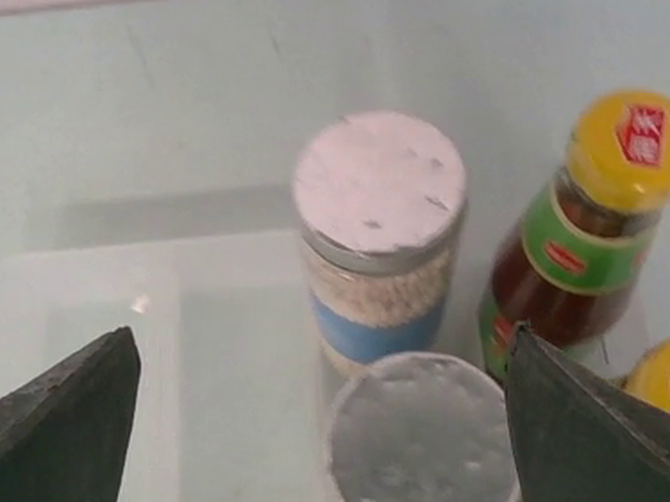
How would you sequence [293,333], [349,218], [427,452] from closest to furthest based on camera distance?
[427,452] < [349,218] < [293,333]

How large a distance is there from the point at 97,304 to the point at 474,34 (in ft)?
0.89

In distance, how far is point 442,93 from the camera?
17.72 inches

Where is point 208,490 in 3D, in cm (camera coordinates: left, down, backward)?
(6.1, 11.4, -36.5)

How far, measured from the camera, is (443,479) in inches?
8.37

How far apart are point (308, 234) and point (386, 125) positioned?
0.05 m

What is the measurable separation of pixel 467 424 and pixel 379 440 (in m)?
0.03

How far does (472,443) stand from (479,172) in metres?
0.24

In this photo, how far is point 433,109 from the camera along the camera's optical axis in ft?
1.47

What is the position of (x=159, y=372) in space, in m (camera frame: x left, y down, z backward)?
(0.089, 0.062, -0.391)

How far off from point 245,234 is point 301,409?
101 millimetres

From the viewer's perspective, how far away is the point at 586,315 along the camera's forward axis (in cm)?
27.1

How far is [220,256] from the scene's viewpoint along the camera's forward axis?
0.41 meters

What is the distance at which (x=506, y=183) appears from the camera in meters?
0.42

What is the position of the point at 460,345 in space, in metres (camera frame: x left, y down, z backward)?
(-0.062, 0.047, -0.386)

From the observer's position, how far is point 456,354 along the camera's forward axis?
0.39 m

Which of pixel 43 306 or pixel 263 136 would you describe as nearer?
pixel 43 306

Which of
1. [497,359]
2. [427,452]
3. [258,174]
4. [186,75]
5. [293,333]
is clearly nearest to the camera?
[427,452]

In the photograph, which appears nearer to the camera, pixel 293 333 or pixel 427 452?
pixel 427 452

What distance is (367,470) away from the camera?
0.22 metres

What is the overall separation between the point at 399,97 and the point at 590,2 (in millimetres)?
134

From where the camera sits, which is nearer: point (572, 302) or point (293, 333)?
point (572, 302)

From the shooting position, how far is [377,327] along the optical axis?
0.29m
